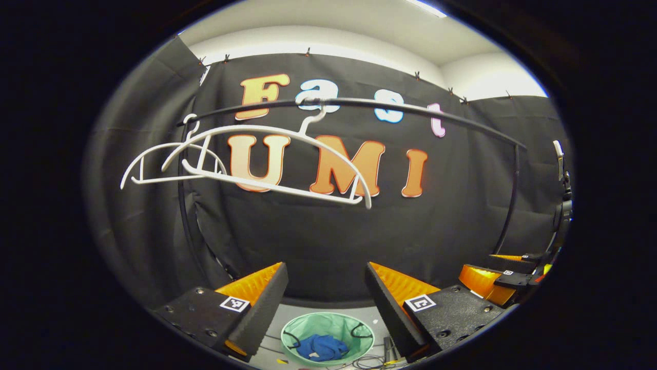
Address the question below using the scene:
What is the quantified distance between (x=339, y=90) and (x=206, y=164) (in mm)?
818

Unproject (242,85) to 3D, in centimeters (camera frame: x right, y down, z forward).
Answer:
(-45.3, -61.2, 61.2)

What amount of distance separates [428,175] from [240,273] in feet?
4.462

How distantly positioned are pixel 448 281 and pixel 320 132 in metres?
1.522

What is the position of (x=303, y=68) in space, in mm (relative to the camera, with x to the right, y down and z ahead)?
(-136, -736, 653)

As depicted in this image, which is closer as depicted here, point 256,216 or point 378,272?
point 378,272

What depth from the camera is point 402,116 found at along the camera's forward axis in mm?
731

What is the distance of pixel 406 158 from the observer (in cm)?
76.9

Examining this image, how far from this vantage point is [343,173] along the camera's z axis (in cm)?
76.9

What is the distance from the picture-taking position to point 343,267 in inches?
33.87

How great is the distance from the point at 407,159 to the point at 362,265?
2.387ft

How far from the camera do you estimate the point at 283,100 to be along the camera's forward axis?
9.80 inches

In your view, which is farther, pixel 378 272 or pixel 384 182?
pixel 384 182

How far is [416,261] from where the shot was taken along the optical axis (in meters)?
0.870

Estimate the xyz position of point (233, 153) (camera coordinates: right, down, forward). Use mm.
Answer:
(-459, -192, 688)

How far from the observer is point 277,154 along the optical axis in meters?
0.726

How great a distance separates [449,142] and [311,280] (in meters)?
1.282

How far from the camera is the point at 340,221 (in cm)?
81.0

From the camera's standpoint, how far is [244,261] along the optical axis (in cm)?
83.4

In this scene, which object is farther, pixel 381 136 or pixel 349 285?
pixel 349 285

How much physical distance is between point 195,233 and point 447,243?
1.540m
